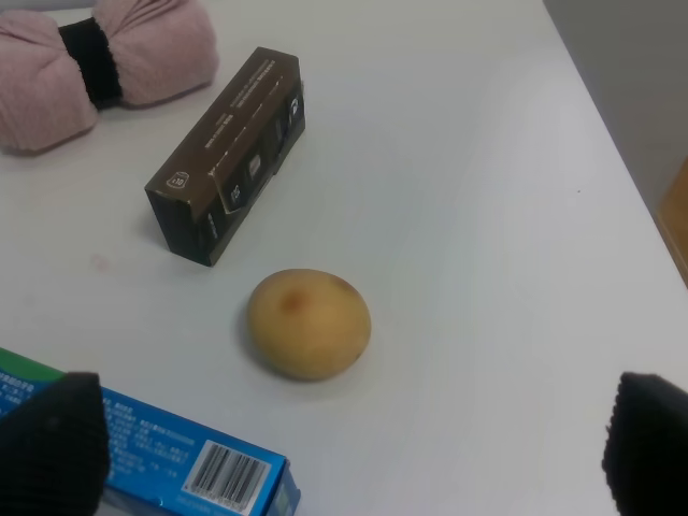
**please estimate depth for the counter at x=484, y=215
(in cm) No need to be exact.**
approximately 47 centimeters

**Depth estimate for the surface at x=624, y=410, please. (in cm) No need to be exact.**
approximately 12 centimeters

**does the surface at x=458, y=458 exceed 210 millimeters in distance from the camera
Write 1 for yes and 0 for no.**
1

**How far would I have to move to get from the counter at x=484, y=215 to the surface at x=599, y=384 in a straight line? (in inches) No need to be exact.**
approximately 6 inches

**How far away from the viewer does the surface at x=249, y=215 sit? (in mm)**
approximately 474 millimeters

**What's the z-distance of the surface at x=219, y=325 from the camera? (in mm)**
approximately 421 millimeters

